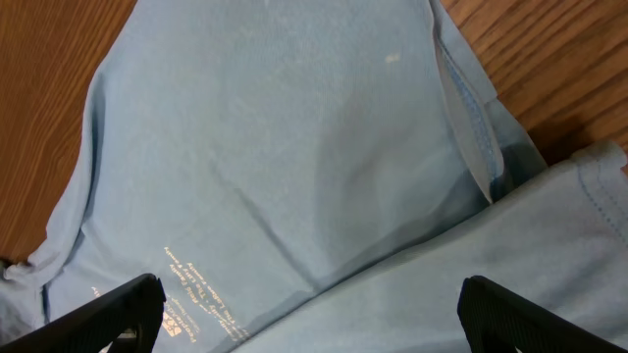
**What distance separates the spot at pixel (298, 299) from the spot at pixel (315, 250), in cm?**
approx. 4.2 cm

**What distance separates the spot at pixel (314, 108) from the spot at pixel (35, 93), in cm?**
approx. 26.2 cm

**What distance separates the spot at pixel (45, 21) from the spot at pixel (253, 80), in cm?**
approx. 19.5 cm

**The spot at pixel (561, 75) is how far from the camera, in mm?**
approx. 139 mm

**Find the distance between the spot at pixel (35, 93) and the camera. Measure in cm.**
approx. 27.7 cm

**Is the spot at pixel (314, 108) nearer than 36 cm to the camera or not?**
yes

